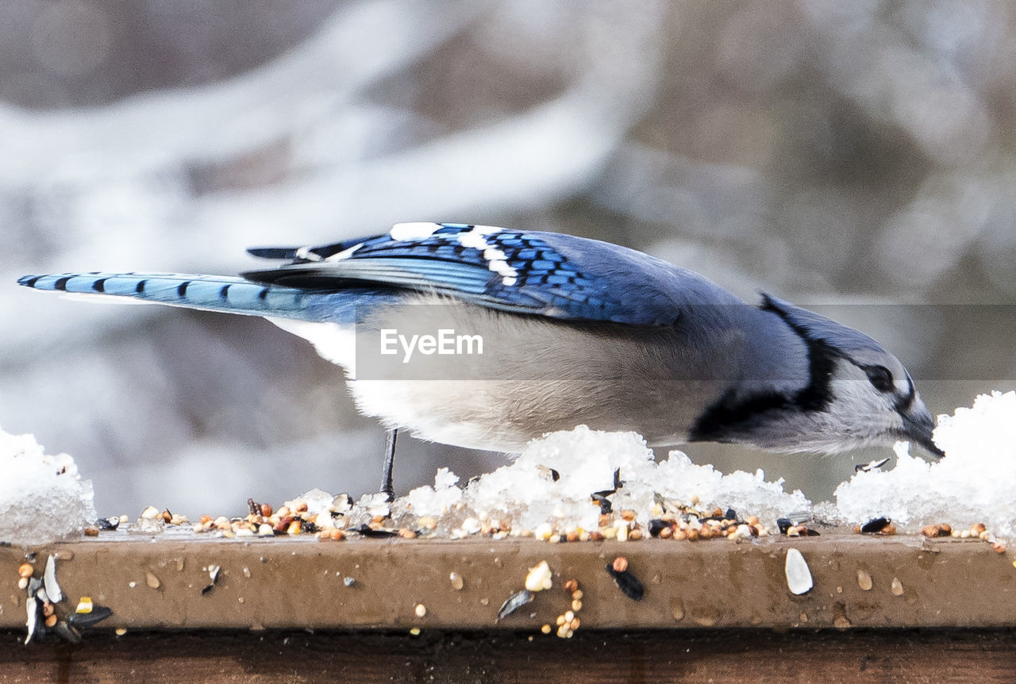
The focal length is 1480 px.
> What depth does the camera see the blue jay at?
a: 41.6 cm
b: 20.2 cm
a
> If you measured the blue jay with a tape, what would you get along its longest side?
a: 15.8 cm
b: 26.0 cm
b
